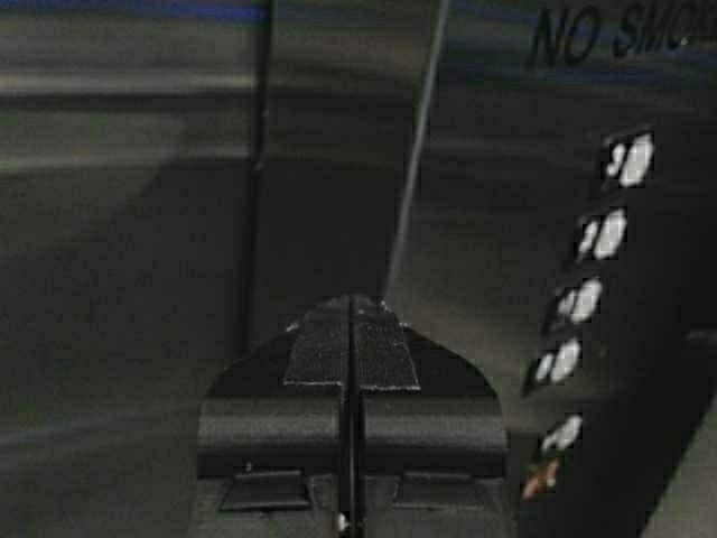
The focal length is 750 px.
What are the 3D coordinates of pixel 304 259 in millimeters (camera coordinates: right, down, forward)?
(-20, -12, 274)

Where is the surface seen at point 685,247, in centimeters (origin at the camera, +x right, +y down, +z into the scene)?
(18.2, -2.5, 41.4)

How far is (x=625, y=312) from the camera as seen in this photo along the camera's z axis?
15.85 inches

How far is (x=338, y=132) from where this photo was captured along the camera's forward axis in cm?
24.3

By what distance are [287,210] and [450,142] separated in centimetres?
7.2

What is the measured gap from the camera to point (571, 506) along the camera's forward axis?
52.0 cm

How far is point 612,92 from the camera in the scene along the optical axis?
27.9cm

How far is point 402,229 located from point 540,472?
0.26m

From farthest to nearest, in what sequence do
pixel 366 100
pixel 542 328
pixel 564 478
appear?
1. pixel 564 478
2. pixel 542 328
3. pixel 366 100

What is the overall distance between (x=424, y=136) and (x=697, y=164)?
0.686ft

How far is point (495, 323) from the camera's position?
12.14 inches

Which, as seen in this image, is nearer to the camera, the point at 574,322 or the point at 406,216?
the point at 406,216

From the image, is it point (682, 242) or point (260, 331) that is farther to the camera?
point (682, 242)

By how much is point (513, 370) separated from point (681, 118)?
0.14 metres

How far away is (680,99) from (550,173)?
89 mm

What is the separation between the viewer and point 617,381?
451mm

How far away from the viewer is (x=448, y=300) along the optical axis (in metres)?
0.28

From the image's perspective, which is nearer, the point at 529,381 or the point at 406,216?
the point at 406,216

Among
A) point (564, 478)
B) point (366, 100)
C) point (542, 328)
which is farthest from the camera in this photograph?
point (564, 478)

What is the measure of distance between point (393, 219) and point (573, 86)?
0.08 metres

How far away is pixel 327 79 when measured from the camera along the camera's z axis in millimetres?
240

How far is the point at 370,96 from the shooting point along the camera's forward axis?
22.8 centimetres

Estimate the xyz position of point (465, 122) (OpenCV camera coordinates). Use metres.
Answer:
(0.033, -0.052, 0.229)
